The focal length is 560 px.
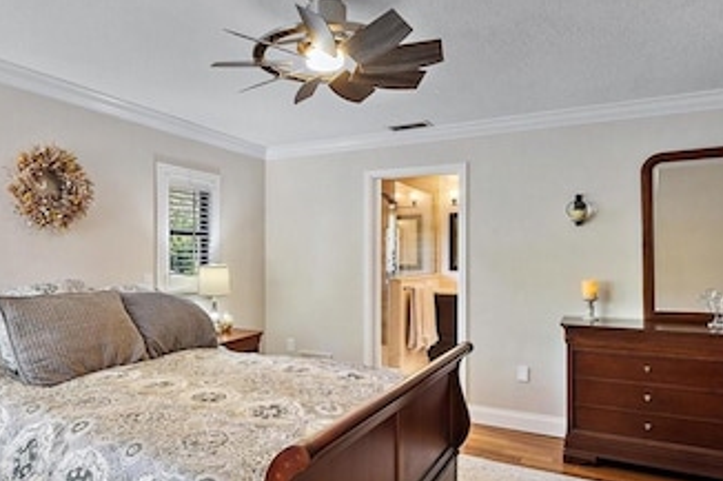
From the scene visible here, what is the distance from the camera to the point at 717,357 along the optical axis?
3.61 metres

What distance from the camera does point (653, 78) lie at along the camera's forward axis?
376 centimetres

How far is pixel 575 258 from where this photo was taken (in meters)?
4.44

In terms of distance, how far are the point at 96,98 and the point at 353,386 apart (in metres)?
2.65

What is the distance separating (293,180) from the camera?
543 cm

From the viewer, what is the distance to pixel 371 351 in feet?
16.9

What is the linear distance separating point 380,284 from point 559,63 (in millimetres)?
2463

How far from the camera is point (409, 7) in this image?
8.48 feet

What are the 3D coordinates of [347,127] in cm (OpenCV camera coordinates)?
(-16, -94, 474)

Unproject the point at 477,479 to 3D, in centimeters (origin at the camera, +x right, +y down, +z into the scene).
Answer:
(69, 149, 348)

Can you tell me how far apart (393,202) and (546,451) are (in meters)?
3.84

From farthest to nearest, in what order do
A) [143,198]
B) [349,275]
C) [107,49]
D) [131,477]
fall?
[349,275]
[143,198]
[107,49]
[131,477]

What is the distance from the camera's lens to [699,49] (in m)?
3.29

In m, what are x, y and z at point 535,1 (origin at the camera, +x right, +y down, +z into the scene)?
(0.73, -1.04, 2.60)

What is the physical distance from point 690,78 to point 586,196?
990 mm

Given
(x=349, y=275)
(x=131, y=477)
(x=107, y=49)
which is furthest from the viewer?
(x=349, y=275)

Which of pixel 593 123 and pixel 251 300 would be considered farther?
pixel 251 300

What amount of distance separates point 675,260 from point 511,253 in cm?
109

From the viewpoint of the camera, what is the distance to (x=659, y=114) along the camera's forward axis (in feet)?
13.9

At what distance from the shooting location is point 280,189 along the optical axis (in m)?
5.47

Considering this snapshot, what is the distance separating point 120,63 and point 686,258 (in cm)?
395

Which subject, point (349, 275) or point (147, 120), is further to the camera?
point (349, 275)
